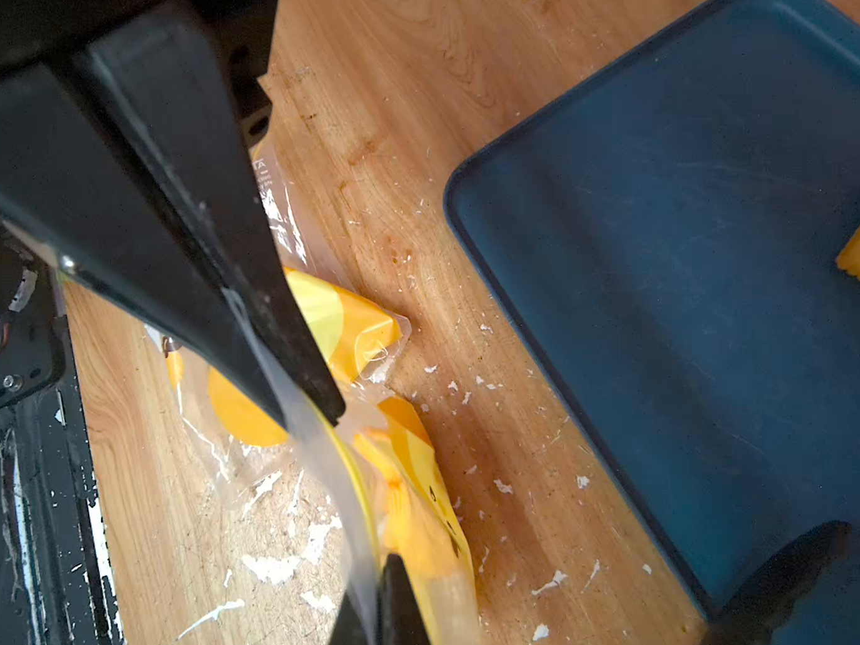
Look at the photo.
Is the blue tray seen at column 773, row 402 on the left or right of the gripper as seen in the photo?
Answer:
Right
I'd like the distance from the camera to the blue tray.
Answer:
23.1 centimeters
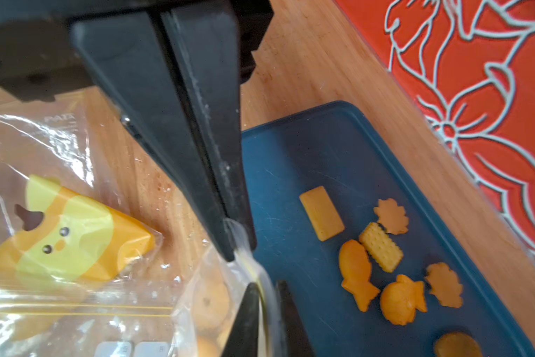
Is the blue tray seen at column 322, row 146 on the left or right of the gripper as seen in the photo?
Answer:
Right
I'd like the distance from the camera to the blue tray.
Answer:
34.0 centimeters
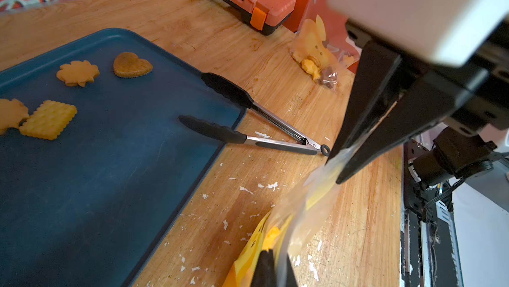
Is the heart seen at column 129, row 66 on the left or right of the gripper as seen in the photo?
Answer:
Left
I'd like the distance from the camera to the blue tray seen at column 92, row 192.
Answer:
22.0 centimeters
